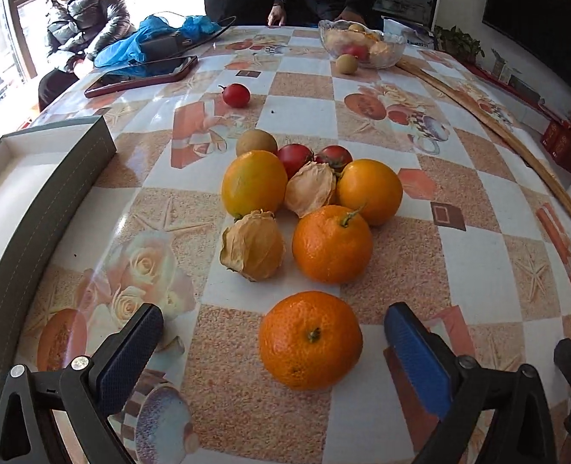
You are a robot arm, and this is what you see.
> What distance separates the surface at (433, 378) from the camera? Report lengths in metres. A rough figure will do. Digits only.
0.06
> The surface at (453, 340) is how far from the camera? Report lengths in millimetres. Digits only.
104
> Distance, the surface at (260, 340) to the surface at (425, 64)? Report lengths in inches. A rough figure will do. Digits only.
19
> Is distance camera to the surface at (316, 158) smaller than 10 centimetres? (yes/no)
No.
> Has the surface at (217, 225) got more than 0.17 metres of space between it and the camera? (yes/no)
No.
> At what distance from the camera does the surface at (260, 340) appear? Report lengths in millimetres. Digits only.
91
